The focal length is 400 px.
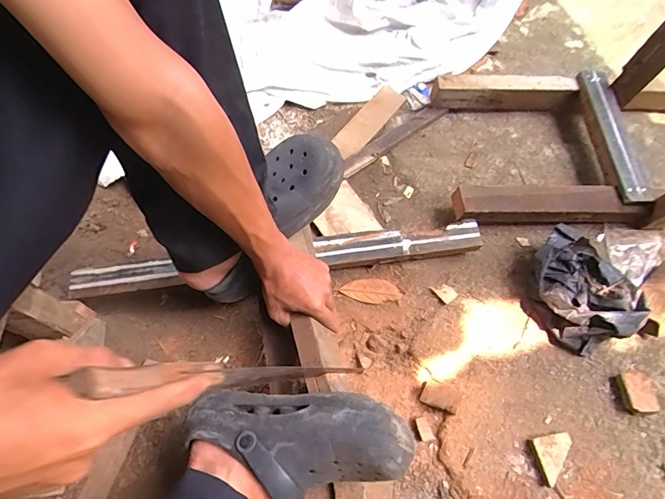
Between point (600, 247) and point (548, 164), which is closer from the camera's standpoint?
point (600, 247)

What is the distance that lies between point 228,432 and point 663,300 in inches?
27.69

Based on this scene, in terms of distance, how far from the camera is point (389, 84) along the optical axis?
3.046ft

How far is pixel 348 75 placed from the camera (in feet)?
3.02

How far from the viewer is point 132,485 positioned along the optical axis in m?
0.56

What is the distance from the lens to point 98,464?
0.57 metres

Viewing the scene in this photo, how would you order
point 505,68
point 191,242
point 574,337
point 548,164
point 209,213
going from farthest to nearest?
1. point 505,68
2. point 548,164
3. point 574,337
4. point 191,242
5. point 209,213

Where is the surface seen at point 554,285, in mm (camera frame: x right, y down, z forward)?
(362, 59, 652)

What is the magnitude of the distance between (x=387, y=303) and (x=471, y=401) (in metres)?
0.20

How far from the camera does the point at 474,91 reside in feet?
2.75

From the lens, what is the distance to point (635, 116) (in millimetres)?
915

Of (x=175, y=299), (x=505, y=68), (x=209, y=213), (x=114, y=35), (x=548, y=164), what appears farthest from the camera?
(x=505, y=68)

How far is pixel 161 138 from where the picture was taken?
1.042ft

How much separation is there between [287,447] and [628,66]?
0.95 metres

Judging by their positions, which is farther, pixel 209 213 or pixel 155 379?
pixel 209 213

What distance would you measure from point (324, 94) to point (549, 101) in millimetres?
488

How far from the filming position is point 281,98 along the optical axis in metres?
0.90

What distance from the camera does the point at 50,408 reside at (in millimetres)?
212

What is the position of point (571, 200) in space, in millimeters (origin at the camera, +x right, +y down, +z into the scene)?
(428, -88, 717)

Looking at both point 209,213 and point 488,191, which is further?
point 488,191

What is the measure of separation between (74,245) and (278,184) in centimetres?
48.5

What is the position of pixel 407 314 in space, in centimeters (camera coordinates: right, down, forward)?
(12.8, 11.2, 68.9)

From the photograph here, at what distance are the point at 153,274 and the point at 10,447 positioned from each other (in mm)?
514
